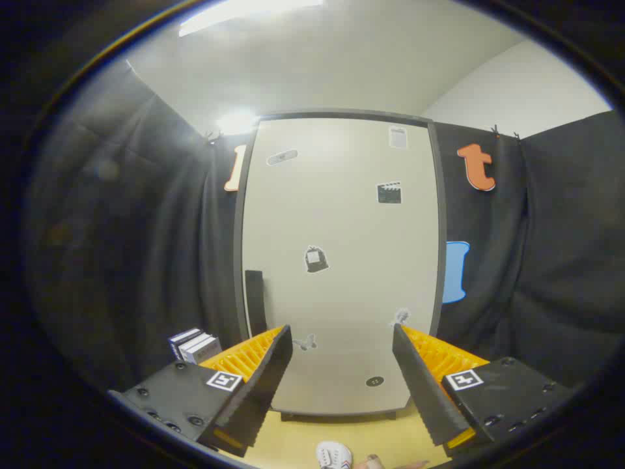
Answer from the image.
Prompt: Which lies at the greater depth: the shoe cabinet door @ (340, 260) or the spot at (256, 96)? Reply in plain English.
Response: Of the shoe cabinet door @ (340, 260) and the spot at (256, 96), the one sitting further away is the spot at (256, 96).

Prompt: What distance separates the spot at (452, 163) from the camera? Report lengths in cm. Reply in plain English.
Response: The spot at (452, 163) appears at a camera distance of 74.0 cm.

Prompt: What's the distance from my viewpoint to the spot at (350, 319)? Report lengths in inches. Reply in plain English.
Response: Along the camera's viewing axis, the spot at (350, 319) is 13.2 in out.

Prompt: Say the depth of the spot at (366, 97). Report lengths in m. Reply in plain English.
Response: The distance between the lens and the spot at (366, 97) is 1.496 m.

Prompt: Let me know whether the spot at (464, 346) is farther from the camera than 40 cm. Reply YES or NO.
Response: YES

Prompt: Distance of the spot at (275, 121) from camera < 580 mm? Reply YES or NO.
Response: YES

